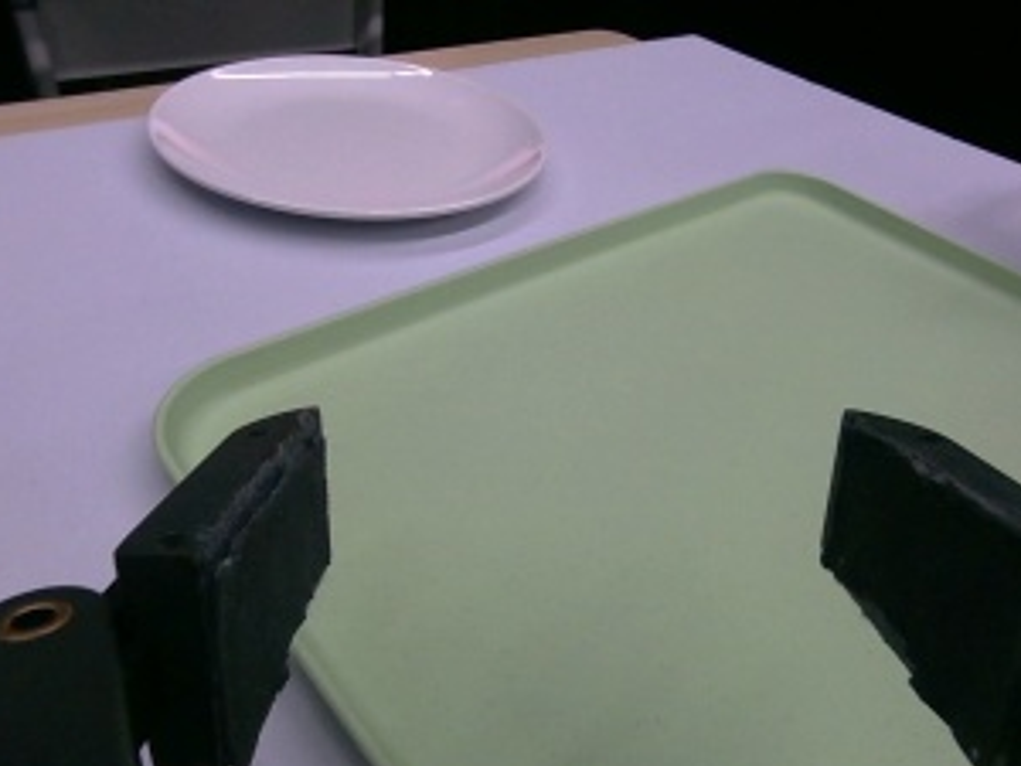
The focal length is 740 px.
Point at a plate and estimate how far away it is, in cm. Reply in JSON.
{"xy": [345, 134], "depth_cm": 41.0}
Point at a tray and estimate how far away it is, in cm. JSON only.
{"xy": [747, 427], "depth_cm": 27.2}
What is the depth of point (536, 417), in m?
0.258
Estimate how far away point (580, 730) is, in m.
0.179
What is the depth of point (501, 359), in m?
0.280
